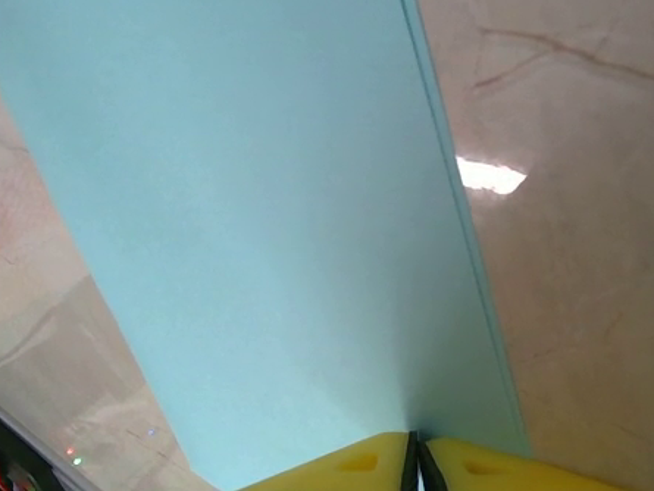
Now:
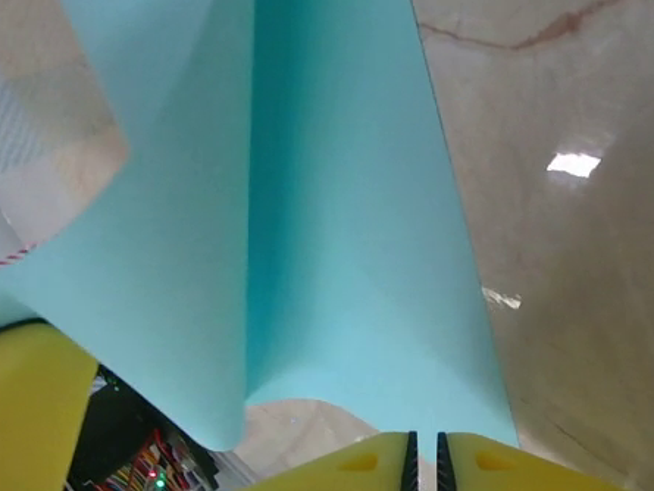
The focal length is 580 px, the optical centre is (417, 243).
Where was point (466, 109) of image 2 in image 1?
[580, 151]
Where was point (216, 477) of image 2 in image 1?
out of view
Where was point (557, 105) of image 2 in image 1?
out of view
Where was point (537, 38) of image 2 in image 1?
out of view
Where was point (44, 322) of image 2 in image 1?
out of view
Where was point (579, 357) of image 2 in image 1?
out of view
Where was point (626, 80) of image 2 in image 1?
out of view
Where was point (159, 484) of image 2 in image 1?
out of view
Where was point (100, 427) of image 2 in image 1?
out of view
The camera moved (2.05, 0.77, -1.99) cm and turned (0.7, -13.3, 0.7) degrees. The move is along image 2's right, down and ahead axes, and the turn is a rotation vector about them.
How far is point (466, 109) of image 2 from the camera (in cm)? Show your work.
Same point in image 1: (580, 151)
Lens distortion: small
With the camera's turn undone = (580, 151) rotated by (-0.7, 13.3, -0.7) degrees = (737, 146)
Disparity in x = 737 − 466 = 271 px
Pixels from centre = 737 − 417 = 320 px
Depth = (focal length × move right − pixels from centre × move ahead) ÷ disparity = (580 × 2.05 − 320 × (-1.99)) ÷ 271 = (1189 − (-636.8)) ÷ 271 = 1825.8 ÷ 271 = 6.7 cm
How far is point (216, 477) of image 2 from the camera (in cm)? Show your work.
Same point in image 1: out of view, so can't triangulate
Depth by eye ≈ 42.1 cm
